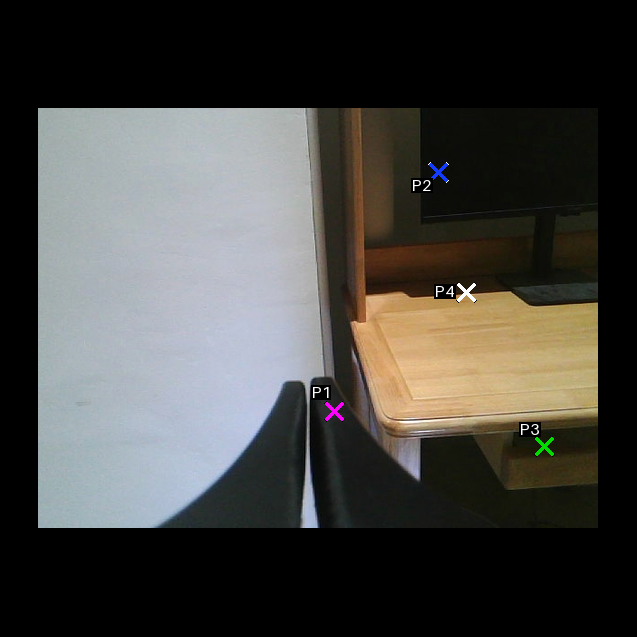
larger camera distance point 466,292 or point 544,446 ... point 466,292
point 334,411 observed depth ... 9.9 cm
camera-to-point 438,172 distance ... 77.9 cm
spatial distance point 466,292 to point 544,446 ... 40.3 cm
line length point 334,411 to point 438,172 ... 76.1 cm
